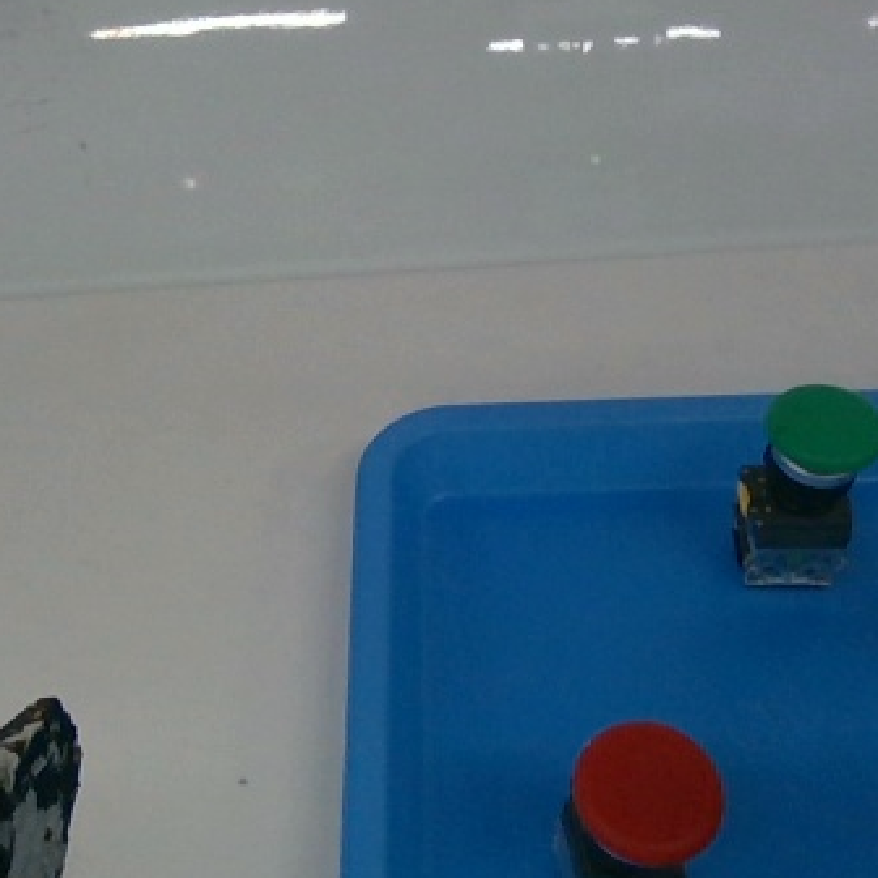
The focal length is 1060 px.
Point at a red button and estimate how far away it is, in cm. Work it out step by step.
Location: (649, 800)
Opposite edges: (573, 794), (722, 794)
Size in the image = 722 - 573 = 149 px
Real size ≈ 3.7 cm
Depth = focal length · real size / size in the image = 1060 · 3.7 / 149 = 26.3 cm
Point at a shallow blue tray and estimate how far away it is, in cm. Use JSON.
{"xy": [550, 591], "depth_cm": 39.3}
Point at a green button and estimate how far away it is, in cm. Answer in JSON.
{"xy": [824, 427], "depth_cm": 34.1}
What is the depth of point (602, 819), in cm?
26.0
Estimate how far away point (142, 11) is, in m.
0.477
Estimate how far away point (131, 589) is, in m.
0.406
